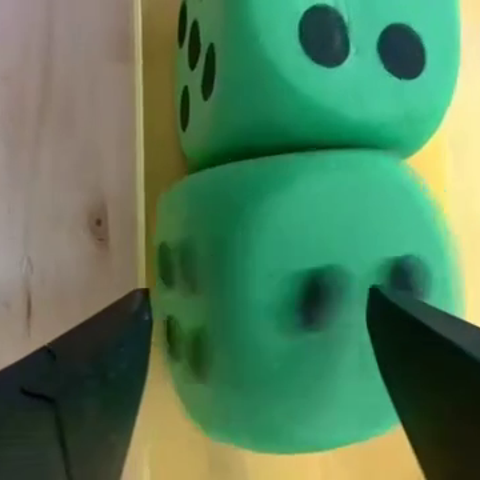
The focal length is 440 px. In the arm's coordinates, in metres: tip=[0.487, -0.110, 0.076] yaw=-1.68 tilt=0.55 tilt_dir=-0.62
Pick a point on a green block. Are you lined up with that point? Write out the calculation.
Green block: at (294, 228)
Going straight down, the gripper lands at: (269, 312)
Gap right in the image ≈ 0.004 m
Gap up in the image ≈ 0.021 m
Image right, in the arm's axes = (cos(yaw), sin(yaw)) = (cos(-1.68), sin(-1.68)) = (-0.109, -0.994)
Image up, in the arm's axes = (-sin(yaw), cos(yaw)) = (0.994, -0.109)
Move = gap right * image right + gap up * image up = 0.004 * (-0.109, -0.994) + 0.021 * (0.994, -0.109) = (0.020, -0.006) m
Target = tip + move = (0.487, -0.110) + (0.020, -0.006) = (0.507, -0.116) m
Length of the move = sqrt(0.020^2 + (-0.006)^2) = 0.021 m
Lined up (within 0.02 m)? 0.021 >= 0.02, so no
